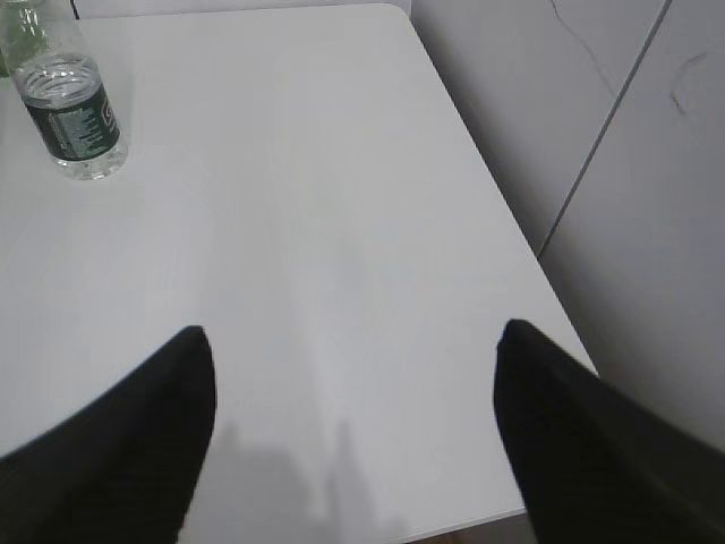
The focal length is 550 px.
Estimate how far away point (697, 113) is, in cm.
31.9
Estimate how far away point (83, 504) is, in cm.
6.6
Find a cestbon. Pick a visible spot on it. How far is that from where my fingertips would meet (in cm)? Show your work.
Where the fingertips would meet: pixel (359, 368), depth ~ 12.1 cm
Cestbon: pixel (71, 108), depth ~ 40.8 cm
Ahead = object depth - fingertip depth = 40.8 - 12.1 = 28.7 cm
Right of the fingertips ~ -21.2 cm
Down from the fingertips ~ -13.0 cm
Total distance = sqrt(ahead**2 + right**2 + down**2) = sqrt(28.7**2 + (-21.2)**2 + (-13.0)**2) = 38.0 cm
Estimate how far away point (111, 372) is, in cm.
36.0
